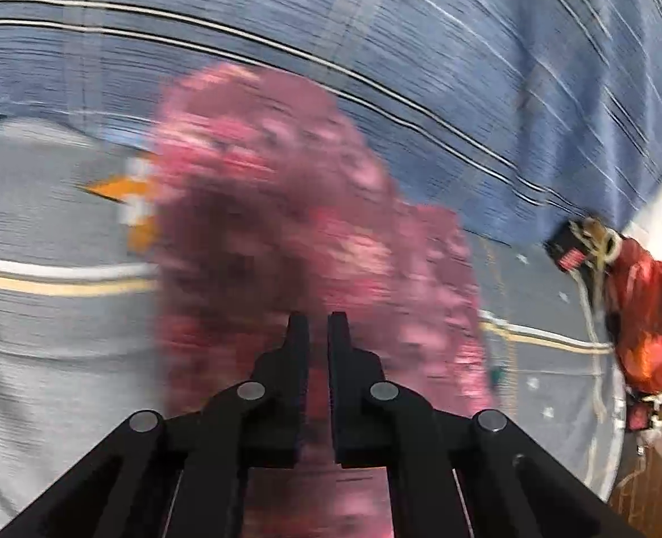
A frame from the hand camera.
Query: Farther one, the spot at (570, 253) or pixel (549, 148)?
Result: The spot at (570, 253)
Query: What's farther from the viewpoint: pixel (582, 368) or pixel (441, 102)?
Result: Pixel (582, 368)
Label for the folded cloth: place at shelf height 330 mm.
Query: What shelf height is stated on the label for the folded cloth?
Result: 330 mm
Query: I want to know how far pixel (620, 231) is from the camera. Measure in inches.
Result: 17.2 in
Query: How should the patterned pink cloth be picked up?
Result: It should be pinched gently at a loose fold or edge and lifted slowly so that it does not snag.
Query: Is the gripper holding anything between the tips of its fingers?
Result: No, there is an open gap between the fingertips with nothing visibly gripped in it.
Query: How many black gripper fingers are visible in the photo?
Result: Two fingers
